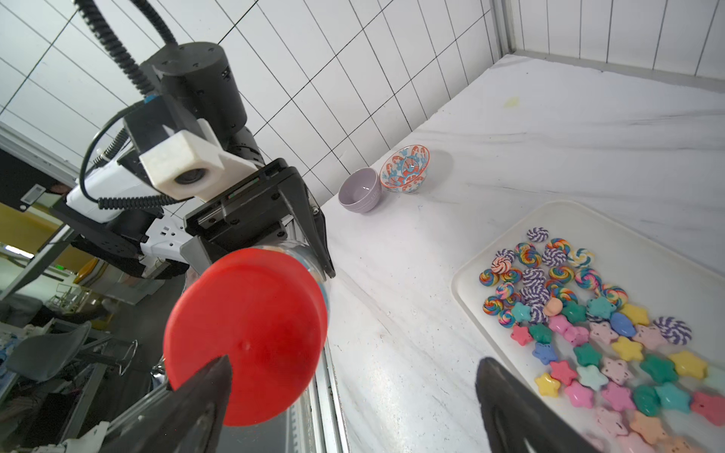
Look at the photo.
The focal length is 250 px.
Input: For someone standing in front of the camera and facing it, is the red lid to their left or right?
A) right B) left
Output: A)
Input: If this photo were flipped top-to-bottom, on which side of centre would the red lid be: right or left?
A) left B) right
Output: A)
